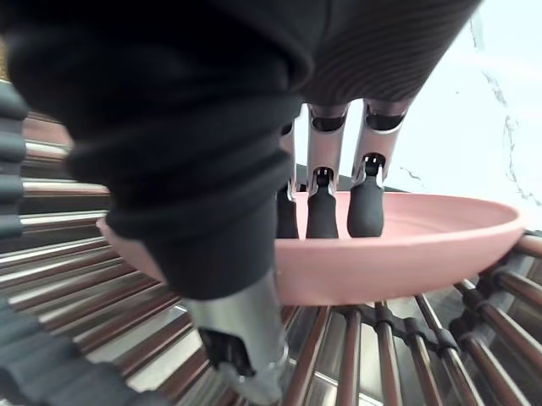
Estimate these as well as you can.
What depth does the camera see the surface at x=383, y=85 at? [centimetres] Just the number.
7.5
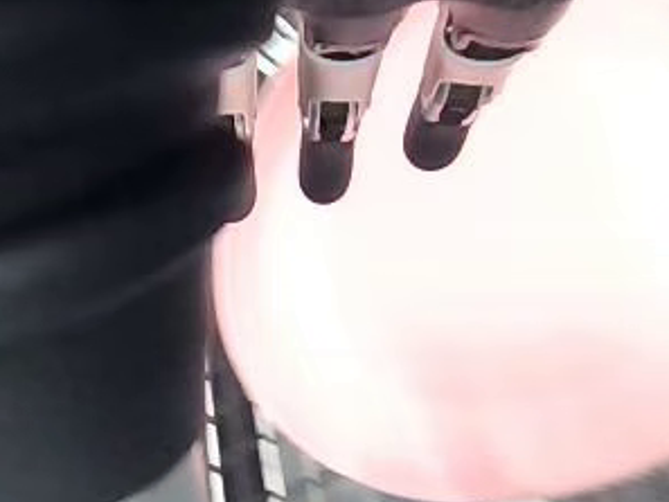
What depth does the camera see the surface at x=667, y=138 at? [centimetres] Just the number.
21.9
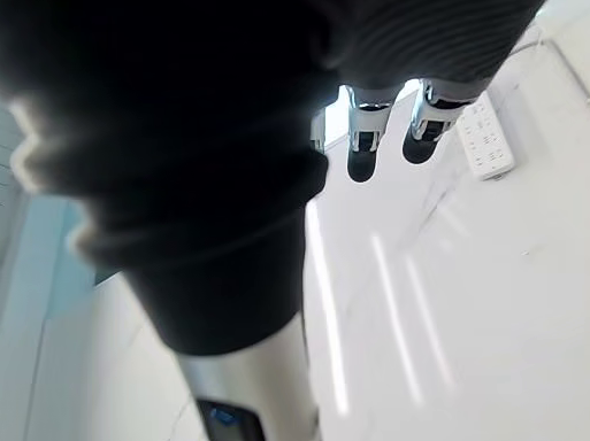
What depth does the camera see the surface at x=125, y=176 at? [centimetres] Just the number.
4.6
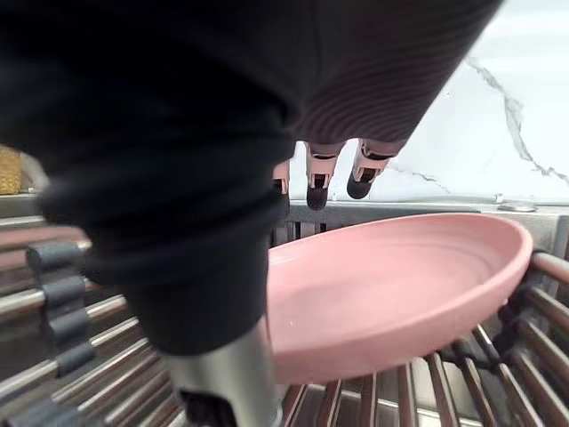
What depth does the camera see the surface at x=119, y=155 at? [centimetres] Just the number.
4.4
